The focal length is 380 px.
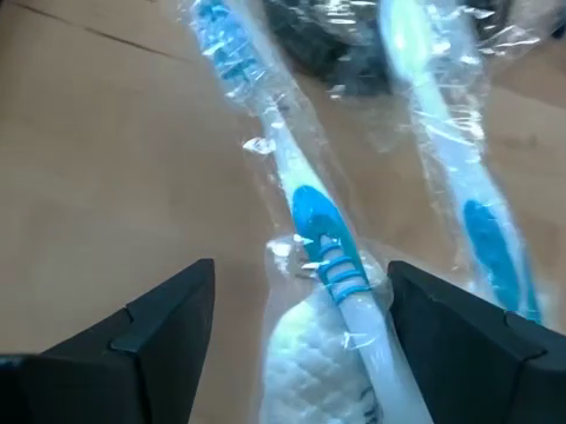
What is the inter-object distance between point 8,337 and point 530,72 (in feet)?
0.648

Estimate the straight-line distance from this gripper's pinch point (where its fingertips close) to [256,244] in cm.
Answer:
2.0

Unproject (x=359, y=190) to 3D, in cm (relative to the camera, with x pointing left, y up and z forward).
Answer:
(-2.5, 0.7, 12.9)

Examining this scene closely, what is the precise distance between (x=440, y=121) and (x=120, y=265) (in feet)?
0.331

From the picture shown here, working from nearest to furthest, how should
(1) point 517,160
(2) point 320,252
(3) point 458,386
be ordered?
1. (3) point 458,386
2. (2) point 320,252
3. (1) point 517,160

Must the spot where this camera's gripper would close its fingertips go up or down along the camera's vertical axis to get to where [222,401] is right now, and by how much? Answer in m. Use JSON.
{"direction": "down", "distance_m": 0.037}

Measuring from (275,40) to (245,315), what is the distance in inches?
3.46

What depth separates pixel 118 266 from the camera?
11.3cm

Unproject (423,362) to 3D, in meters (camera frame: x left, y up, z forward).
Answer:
(-0.031, -0.033, 0.085)

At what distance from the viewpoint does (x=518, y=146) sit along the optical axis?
0.464 ft

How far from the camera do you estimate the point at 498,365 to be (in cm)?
6.3

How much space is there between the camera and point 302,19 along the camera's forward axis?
0.386 feet

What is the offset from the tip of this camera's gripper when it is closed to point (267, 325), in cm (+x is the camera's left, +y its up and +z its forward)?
(1.0, -1.5, 0.8)

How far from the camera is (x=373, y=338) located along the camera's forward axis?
0.091m

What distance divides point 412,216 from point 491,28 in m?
0.072

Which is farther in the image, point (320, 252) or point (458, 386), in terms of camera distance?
point (320, 252)

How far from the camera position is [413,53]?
0.355 feet

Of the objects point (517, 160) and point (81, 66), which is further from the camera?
point (517, 160)

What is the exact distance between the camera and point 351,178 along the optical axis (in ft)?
0.422

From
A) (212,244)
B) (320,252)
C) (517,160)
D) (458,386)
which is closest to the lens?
(458,386)

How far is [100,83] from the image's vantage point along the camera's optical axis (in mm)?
120

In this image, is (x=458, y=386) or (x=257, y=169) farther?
(x=257, y=169)

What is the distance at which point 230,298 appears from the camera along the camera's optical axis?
0.385ft

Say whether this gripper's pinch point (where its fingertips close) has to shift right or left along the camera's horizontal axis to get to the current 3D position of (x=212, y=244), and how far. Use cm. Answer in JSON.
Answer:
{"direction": "left", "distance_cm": 2.7}

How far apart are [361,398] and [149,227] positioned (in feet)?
0.250

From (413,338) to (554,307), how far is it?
7.8 cm

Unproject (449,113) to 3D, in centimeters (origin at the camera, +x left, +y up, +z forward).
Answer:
(-4.5, 2.7, 10.6)
